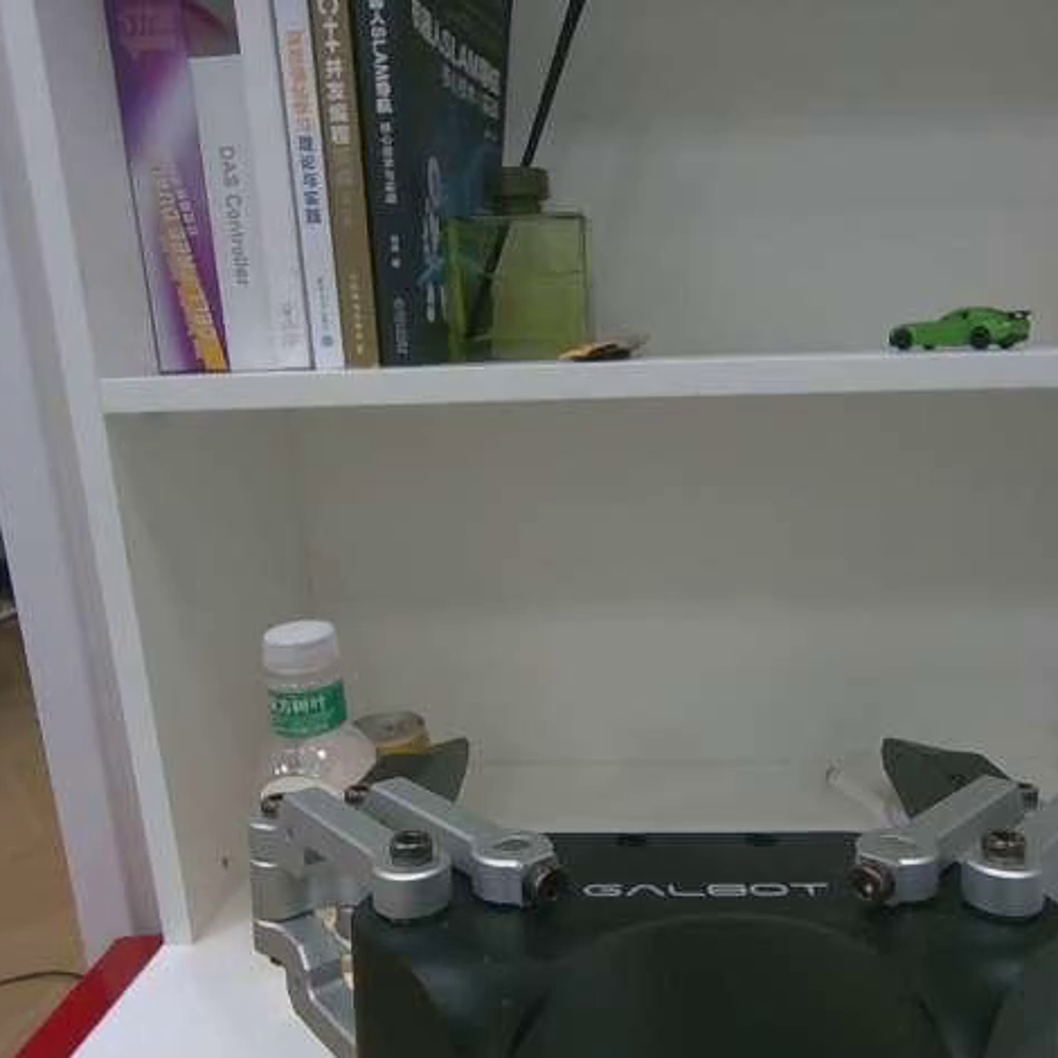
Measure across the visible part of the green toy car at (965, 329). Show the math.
Physical span ~ 7.7 cm
Endpoints: (894, 329), (1029, 329)
Span in pixels = 1029 - 894 = 135 px
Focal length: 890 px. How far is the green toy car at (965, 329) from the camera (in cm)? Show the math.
Depth = focal length * physical span / span in pixels = 890 * 7.7 / 135 = 50.8 cm
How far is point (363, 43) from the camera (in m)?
0.472
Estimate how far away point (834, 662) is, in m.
0.742
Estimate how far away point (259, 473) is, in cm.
65.1
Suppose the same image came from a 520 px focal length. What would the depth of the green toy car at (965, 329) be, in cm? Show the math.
Depth = focal length * physical span / span in pixels = 520 * 7.7 / 135 = 29.7 cm
